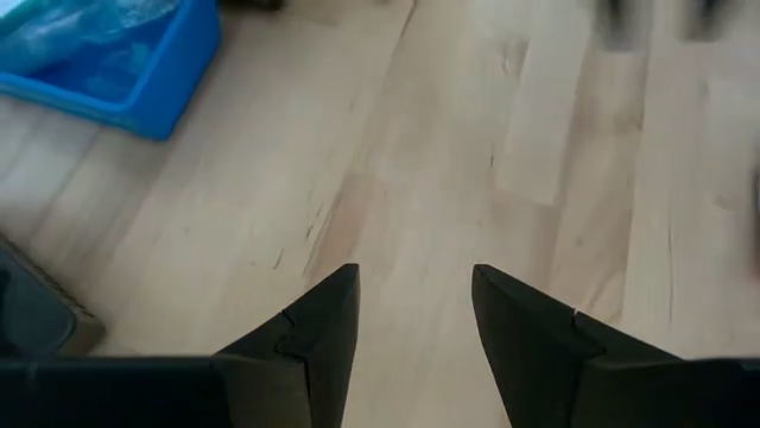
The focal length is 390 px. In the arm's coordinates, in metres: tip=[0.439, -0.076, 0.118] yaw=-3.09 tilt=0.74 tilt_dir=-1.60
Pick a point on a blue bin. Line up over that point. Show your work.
Blue bin: at (183, 36)
Spot straight below the gripper: (386, 328)
Offset right in the image ≈ -0.118 m
Offset up in the image ≈ 0.150 m
Image right, in the arm's axes = (cos(yaw), sin(yaw)) = (cos(-3.09), sin(-3.09)) = (-0.999, -0.052)
Image up, in the arm's axes = (-sin(yaw), cos(yaw)) = (0.052, -0.999)
Move = offset right × image right + offset up × image up = -0.118 × (-0.999, -0.052) + 0.150 × (0.052, -0.999) = (0.126, -0.144) m
New position = tip + move = (0.439, -0.076) + (0.126, -0.144) = (0.565, -0.220) m
Length of the move = √(0.126² + (-0.144)²) = 0.191 m
Lined up before the move (within 0.02 m)? 0.191 ≥ 0.02, so no
